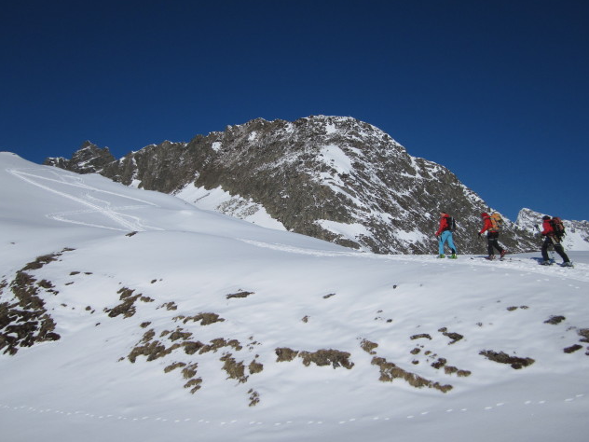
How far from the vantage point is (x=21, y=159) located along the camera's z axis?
62.5 meters

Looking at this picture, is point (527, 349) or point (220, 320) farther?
point (220, 320)

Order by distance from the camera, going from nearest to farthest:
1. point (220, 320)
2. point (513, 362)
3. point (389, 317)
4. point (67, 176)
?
point (513, 362) → point (389, 317) → point (220, 320) → point (67, 176)

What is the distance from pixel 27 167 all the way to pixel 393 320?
6325cm

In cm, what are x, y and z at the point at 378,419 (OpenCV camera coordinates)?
(140, 329, 673)

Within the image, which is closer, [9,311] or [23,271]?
[9,311]

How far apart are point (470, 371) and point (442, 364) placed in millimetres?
553

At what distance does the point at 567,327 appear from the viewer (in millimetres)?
8086

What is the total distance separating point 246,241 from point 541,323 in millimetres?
19856

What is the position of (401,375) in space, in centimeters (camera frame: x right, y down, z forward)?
(210, 304, 796)

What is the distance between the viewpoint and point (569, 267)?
12797 mm

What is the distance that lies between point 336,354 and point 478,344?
2.98 metres

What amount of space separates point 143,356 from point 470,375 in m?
8.77

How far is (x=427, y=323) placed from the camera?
9.58 meters

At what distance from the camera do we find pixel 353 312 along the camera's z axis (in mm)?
11057

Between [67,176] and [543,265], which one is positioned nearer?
[543,265]

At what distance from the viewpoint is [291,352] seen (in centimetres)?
966

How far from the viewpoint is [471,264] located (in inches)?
554

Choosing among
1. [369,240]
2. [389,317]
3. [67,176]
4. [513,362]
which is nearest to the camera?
[513,362]

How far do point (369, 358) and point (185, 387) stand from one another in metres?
4.37

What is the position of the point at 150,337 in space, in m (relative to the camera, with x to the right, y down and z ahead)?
(-4.49, 3.62, 12.63)

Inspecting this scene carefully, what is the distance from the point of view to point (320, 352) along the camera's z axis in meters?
9.36

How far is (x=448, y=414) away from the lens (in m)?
6.36
